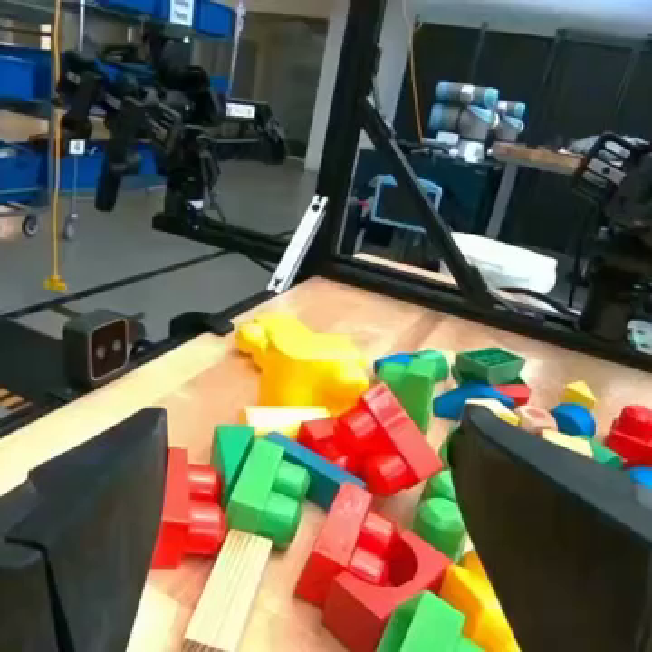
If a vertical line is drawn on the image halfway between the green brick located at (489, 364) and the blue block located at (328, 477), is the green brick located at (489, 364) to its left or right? Right
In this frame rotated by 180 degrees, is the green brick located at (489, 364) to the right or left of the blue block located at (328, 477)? Left
